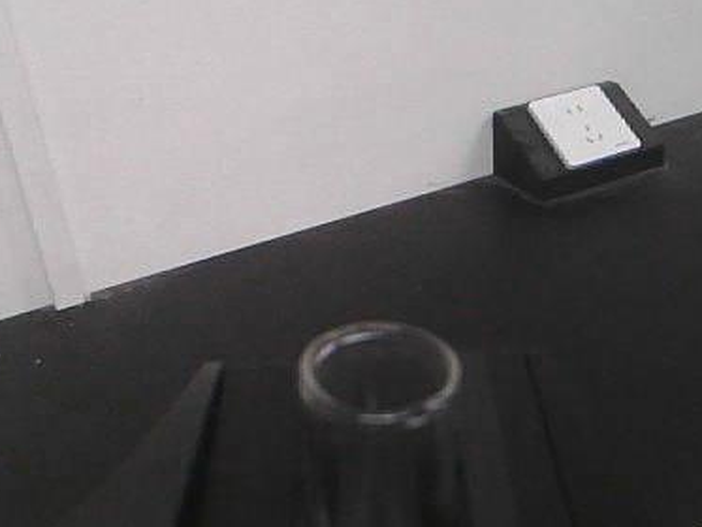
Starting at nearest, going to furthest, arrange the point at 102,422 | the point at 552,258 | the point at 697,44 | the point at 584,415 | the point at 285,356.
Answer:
the point at 584,415, the point at 102,422, the point at 285,356, the point at 552,258, the point at 697,44

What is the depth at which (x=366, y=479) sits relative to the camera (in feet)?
0.31

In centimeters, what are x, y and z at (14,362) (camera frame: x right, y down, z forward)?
(-25.7, 7.5, 72.7)

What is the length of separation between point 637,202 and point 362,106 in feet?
0.88

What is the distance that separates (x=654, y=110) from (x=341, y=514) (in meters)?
0.98

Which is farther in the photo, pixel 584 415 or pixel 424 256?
pixel 424 256

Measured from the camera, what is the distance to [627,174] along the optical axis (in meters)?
0.90

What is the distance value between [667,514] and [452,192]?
45.1 cm

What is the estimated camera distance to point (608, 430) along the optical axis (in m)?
0.59

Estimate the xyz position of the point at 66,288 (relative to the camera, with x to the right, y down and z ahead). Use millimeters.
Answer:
(-240, 21, 796)

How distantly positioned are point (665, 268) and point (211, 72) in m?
0.41

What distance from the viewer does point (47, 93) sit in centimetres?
73.3

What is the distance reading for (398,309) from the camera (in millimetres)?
739

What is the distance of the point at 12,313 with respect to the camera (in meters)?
0.79

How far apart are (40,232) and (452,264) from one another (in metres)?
0.34

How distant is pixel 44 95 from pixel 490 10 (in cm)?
41.4

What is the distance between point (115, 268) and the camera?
81.7 centimetres

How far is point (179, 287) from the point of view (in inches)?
31.71

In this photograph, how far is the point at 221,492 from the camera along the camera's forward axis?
0.09 metres

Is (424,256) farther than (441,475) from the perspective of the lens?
Yes

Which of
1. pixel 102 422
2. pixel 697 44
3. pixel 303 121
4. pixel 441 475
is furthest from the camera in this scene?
pixel 697 44

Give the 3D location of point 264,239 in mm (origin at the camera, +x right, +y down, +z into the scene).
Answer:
(-80, -22, 866)

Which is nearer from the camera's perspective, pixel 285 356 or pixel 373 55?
pixel 285 356
